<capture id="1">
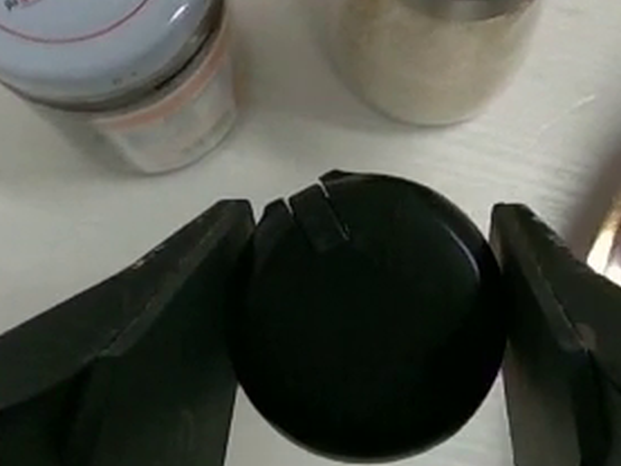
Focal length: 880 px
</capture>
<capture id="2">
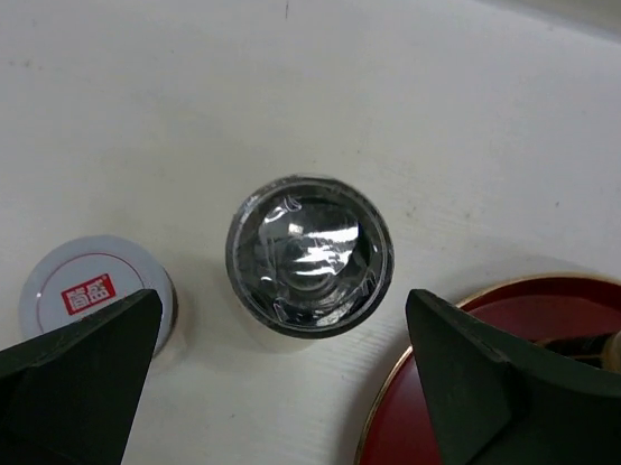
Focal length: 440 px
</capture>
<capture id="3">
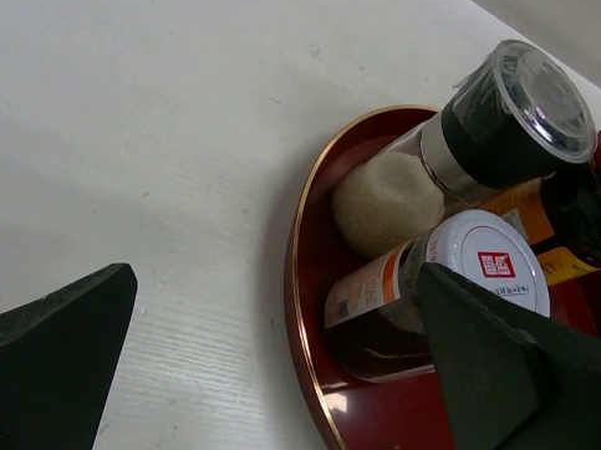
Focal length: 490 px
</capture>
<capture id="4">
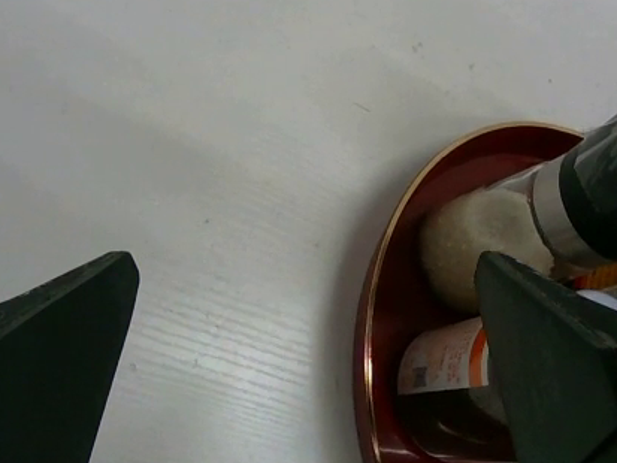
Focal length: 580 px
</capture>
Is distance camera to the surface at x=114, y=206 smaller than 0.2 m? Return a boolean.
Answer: False
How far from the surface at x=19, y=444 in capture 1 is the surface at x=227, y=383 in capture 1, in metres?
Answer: 0.070
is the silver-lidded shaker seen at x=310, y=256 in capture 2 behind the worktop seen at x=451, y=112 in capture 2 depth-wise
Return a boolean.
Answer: False
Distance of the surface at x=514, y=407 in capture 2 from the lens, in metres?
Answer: 0.078
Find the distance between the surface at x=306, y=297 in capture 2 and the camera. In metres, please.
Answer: 0.156
